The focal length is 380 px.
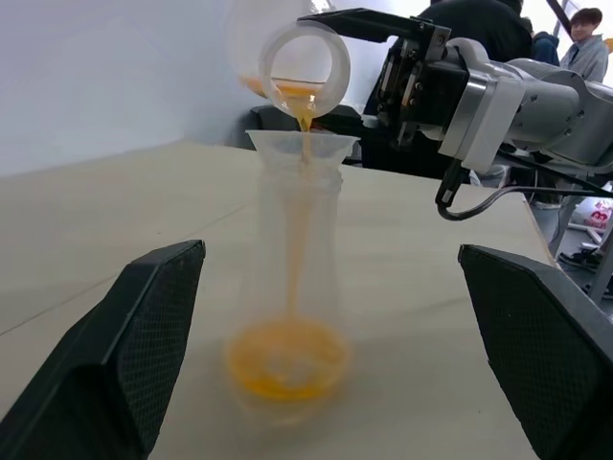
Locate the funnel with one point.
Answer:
[303,144]

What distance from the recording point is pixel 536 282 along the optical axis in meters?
0.072

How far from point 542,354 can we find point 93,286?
1.100ft

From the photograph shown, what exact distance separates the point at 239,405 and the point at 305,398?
3.9cm

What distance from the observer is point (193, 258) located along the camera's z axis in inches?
3.69

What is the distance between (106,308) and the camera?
0.211 feet

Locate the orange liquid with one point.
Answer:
(287,357)

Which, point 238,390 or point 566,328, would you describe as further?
point 238,390

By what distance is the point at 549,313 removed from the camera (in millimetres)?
67

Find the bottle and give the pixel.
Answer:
[289,278]

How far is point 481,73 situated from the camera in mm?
214

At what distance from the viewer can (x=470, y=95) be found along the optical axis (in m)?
0.208

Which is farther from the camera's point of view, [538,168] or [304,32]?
[538,168]

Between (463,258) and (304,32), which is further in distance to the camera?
(304,32)

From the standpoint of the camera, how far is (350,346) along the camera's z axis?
27.1 cm

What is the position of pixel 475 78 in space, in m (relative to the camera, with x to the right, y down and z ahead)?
(0.094, -0.085, 0.208)

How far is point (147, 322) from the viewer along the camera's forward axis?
0.066m

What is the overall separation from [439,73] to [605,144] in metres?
0.140

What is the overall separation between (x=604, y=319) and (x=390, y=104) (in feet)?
0.630

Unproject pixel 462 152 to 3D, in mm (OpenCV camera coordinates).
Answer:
(92, -46, 222)
